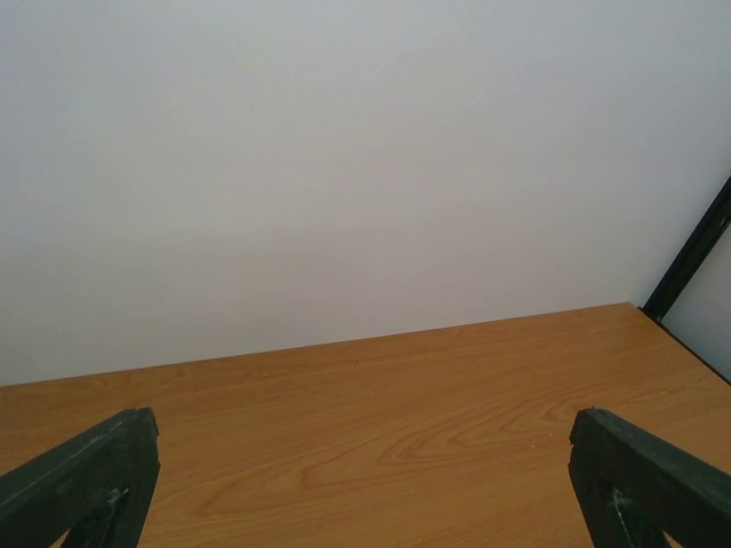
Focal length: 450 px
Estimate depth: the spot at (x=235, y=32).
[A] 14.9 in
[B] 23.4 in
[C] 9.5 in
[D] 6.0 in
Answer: A
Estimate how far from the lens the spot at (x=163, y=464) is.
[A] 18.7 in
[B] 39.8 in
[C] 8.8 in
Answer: A
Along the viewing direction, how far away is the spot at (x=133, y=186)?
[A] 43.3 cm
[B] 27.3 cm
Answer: A
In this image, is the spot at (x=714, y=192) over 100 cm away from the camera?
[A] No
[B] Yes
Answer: A
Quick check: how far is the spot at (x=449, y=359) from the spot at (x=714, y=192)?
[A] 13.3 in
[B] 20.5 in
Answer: B
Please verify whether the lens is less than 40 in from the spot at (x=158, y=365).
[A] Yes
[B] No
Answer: A
